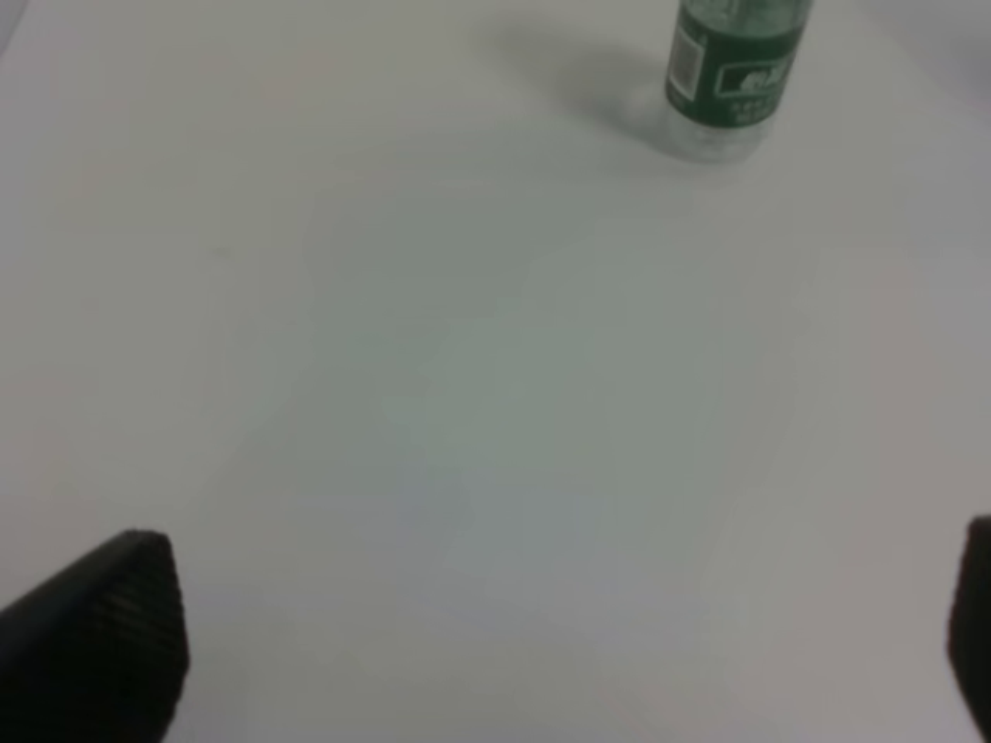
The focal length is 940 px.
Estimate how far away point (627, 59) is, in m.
0.501
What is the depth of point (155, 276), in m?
0.403
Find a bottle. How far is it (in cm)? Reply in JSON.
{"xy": [734, 47], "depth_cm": 38.5}
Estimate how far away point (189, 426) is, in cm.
35.3
